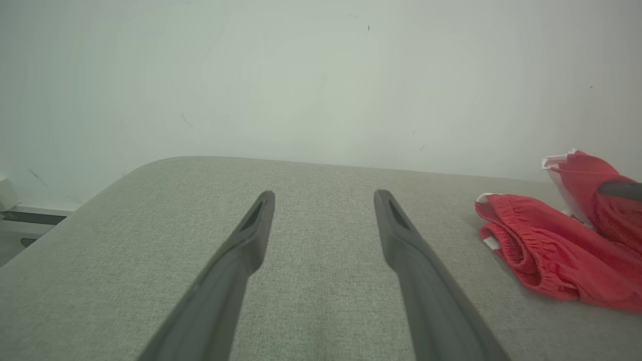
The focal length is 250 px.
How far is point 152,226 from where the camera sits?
27.5 centimetres

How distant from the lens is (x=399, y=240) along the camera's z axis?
83 mm

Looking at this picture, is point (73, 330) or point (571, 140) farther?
point (571, 140)

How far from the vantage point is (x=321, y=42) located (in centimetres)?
51.4

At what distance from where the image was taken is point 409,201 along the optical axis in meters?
0.349

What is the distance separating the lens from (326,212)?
1.022ft

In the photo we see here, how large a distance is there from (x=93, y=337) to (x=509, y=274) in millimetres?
376

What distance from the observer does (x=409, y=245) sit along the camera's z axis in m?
0.081

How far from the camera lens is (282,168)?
0.424 m

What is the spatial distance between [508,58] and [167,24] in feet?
2.466

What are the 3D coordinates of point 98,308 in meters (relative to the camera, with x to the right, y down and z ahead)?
(-0.183, 0.097, 0.188)

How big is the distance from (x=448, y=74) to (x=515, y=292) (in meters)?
0.491

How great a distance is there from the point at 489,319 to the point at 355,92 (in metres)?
0.496

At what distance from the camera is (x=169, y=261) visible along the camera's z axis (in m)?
0.232

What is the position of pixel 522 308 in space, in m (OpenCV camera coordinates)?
(0.185, 0.110, 0.216)

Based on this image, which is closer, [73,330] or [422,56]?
[73,330]

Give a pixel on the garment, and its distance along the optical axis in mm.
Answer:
(541, 251), 223 mm

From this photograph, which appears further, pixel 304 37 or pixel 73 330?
pixel 304 37
